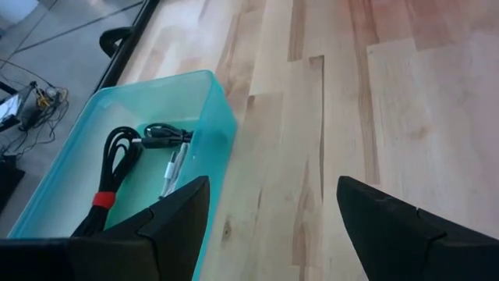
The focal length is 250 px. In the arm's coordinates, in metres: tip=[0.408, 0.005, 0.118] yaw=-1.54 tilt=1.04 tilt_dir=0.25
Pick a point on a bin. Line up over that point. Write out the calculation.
Bin: pixel (210, 117)
Where the gripper would land: (324, 262)
Offset right in the picture ~ -0.075 m
Offset up in the picture ~ 0.119 m
Picture right, in the arm's axes = (cos(yaw), sin(yaw)) = (cos(-1.54), sin(-1.54)) = (0.031, -1.000)
Picture up, in the arm's axes = (-sin(yaw), cos(yaw)) = (1.000, 0.031)
Move = offset right * picture right + offset up * picture up = -0.075 * (0.031, -1.000) + 0.119 * (1.000, 0.031) = (0.117, 0.079) m
New position = tip + move = (0.408, 0.005) + (0.117, 0.079) = (0.525, 0.084) m
Length of the move = sqrt(0.117**2 + 0.079**2) = 0.141 m
Already lined up (within 0.02 m)? 0.141 >= 0.02, so no
